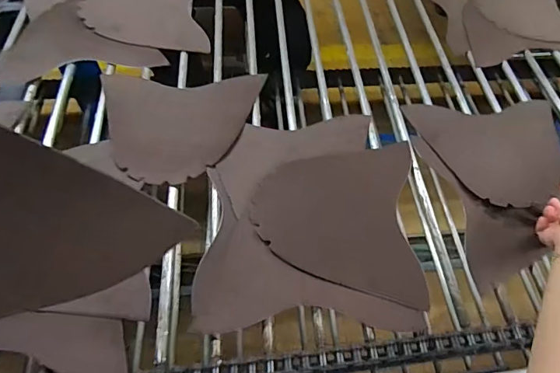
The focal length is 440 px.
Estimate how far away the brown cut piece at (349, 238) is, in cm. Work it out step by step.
Edges: (257, 186), (428, 309)
Actual size ~ 27.4 cm
Size in pixels = sqrt((428 - 257)**2 + (309 - 186)**2) = 211 px
Depth = focal length * actual size / size in pixels = 440 * 27.4 / 211 = 57.1 cm
